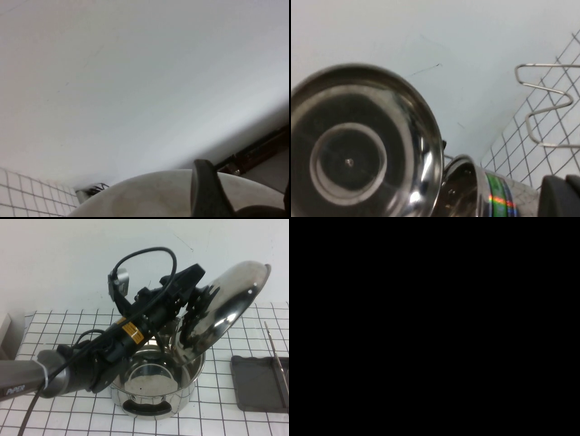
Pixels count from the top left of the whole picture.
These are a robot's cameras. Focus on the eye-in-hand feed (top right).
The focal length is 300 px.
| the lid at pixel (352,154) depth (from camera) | 32.4 cm. |
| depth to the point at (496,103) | 63.9 cm. |
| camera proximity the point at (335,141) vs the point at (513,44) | The point at (335,141). |
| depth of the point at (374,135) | 33.4 cm. |
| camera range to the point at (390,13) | 53.9 cm. |
